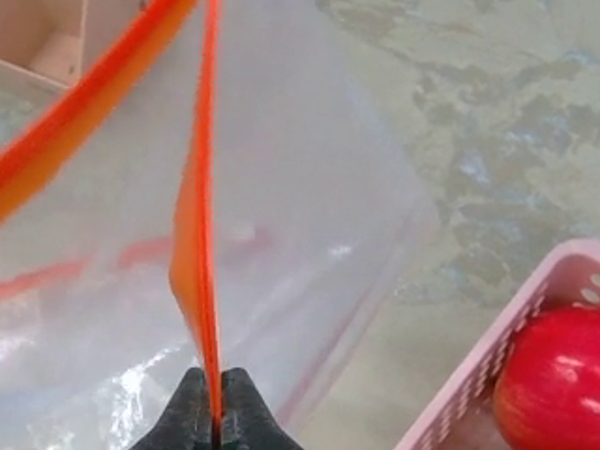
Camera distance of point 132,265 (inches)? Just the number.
17.9

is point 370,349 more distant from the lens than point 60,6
No.

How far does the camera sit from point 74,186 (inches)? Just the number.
19.3

